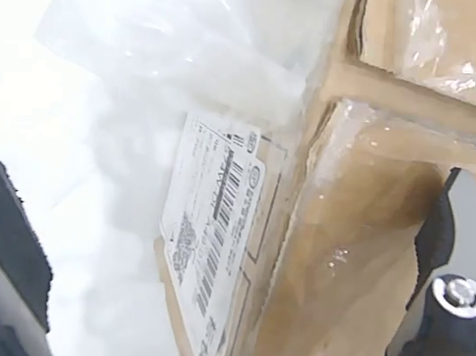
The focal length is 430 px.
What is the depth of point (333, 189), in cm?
11.1
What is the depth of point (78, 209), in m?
0.252
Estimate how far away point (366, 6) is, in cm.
9.6
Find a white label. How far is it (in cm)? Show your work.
Pixel: (218, 178)
Endpoints: (184, 323), (230, 119)
Apparent size = √((230 − 184)² + (323 − 119)²) = 209 px
True size ≈ 8.9 cm
Depth = focal length × true size / apparent size = 430 × 8.9 / 209 = 18.3 cm
